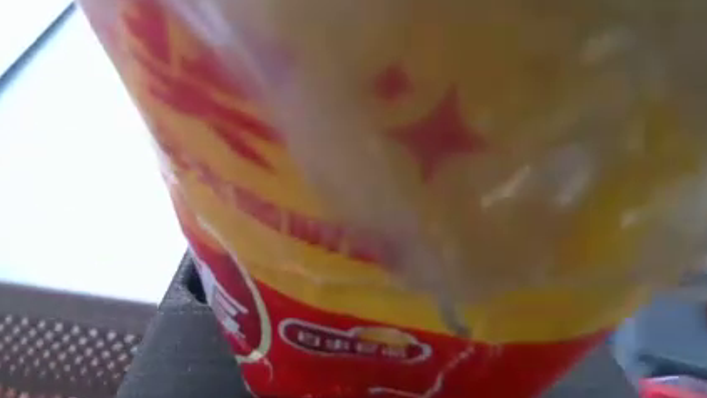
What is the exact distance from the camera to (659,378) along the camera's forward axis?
228mm

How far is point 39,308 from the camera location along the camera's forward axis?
0.28 m

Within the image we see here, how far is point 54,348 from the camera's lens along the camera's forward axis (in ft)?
0.96

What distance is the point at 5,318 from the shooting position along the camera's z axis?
0.936ft

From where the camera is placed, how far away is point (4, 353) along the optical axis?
0.30m

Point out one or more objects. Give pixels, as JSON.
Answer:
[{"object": "yellow lid", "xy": [440, 114]}]

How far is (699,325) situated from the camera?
236 mm

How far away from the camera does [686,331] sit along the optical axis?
0.769 feet
